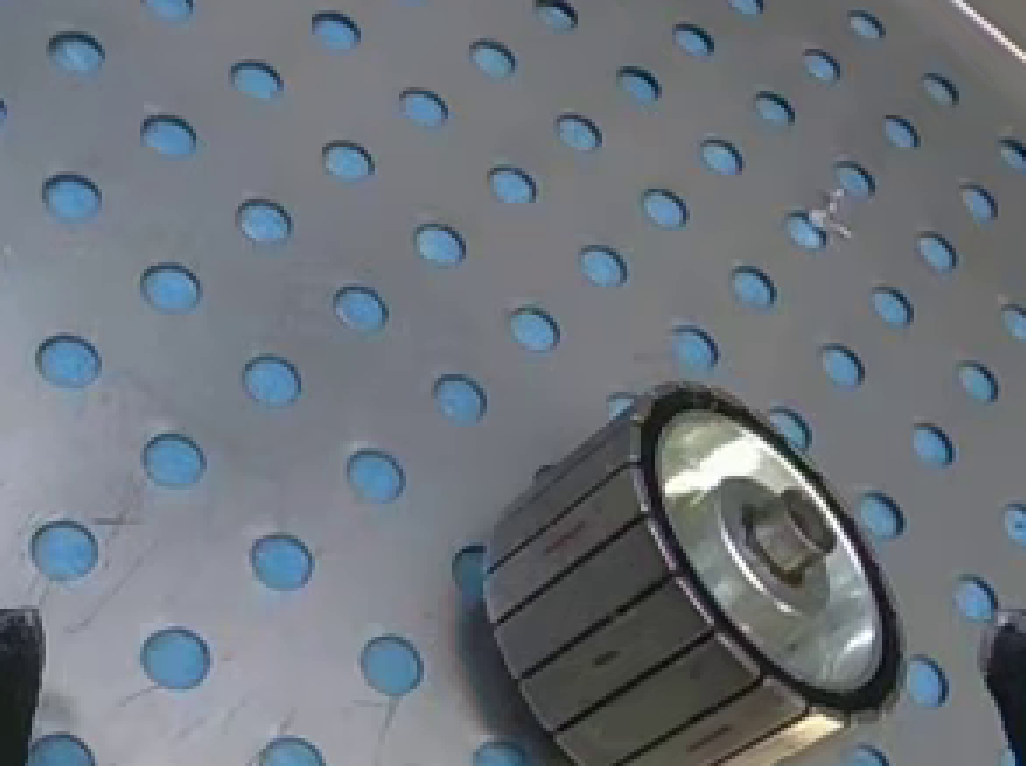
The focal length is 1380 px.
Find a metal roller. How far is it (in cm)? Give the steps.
Location: (695, 617)
Edge pixels: (575, 453), (791, 755)
Span in the image = √((791 - 575)² + (755 - 453)²) = 371 px
Physical span ≈ 3.2 cm
Distance = focal length × physical span / span in the image = 1380 × 3.2 / 371 = 11.9 cm
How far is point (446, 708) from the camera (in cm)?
13.1
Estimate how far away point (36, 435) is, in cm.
13.0
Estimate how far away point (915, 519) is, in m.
0.161
